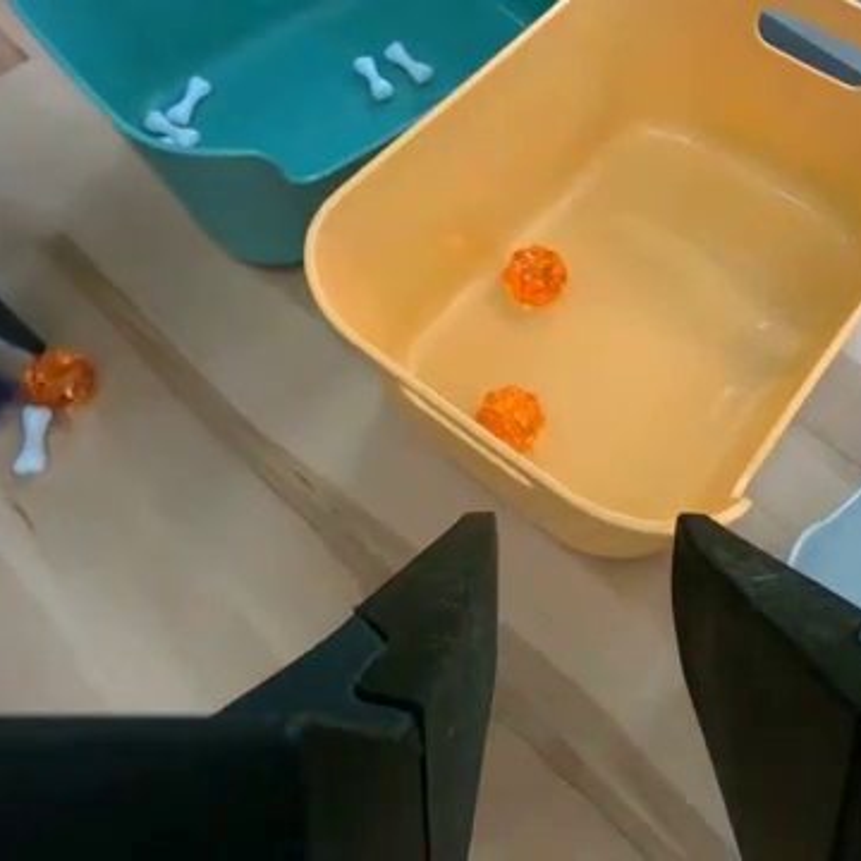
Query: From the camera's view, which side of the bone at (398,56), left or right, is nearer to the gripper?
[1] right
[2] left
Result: 1
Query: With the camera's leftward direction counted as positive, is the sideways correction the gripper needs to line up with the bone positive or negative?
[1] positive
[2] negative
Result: 1
